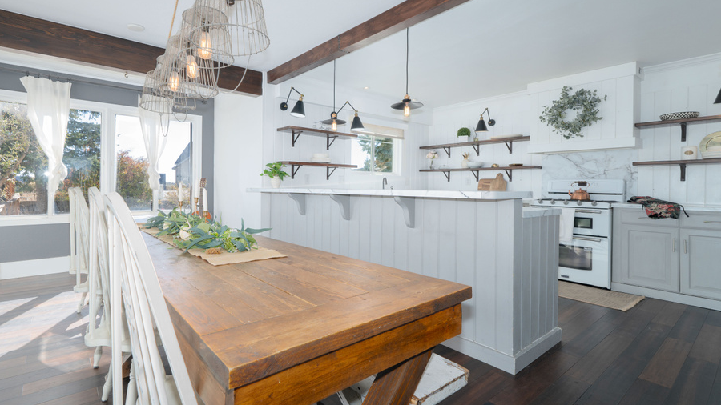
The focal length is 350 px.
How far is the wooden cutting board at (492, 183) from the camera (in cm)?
413.7
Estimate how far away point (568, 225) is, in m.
3.938
